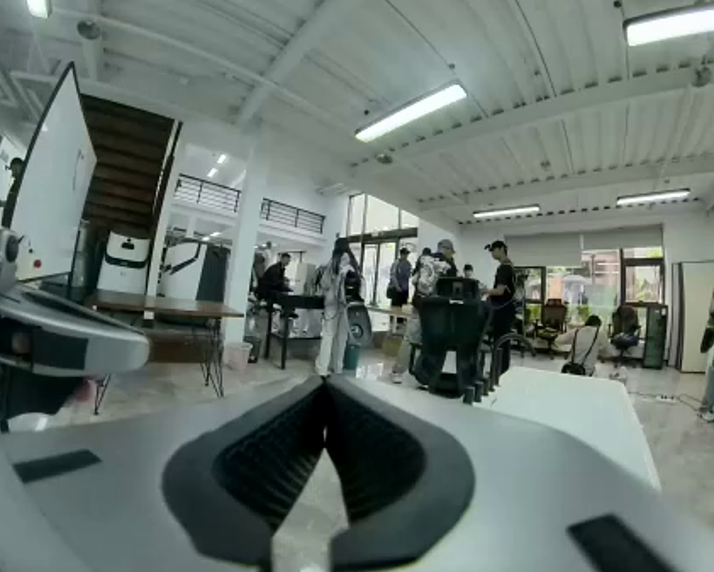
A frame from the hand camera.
Prompt: Tell me which of the surface at (223, 326) and the surface at (474, 280) is more distant from the lens.
Response: The surface at (223, 326).

Prompt: Tell me which of the surface at (552, 150) and the surface at (139, 102) is more distant from the lens.
Response: The surface at (552, 150).

Prompt: Tell me which of the surface at (265, 17) and the surface at (323, 44) is more distant from the lens.
Response: The surface at (323, 44).

Prompt: What's the distance from my viewpoint to the surface at (219, 272)?
Response: The camera is 2.94 meters from the surface at (219, 272).

Prompt: How far off is the surface at (139, 102) from the surface at (323, 44)?
Response: Around 2.15 meters.

Prompt: If you measured straight from the surface at (219, 272) to the surface at (223, 326) with a ruler, what would you get?
Response: That's roughly 0.70 meters.

